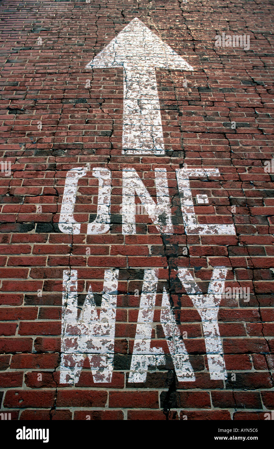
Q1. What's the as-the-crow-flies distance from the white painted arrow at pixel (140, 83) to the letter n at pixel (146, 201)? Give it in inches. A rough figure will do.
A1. Around 43 inches

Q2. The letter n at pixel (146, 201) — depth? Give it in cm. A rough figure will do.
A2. Around 188 centimeters

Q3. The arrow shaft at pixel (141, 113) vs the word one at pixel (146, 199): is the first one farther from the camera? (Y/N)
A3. Y

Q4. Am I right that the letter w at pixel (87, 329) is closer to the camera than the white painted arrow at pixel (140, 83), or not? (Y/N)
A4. Y

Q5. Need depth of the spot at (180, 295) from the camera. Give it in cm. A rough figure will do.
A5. Around 166 centimeters

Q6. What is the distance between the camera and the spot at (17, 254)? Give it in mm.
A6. Around 1745 millimeters

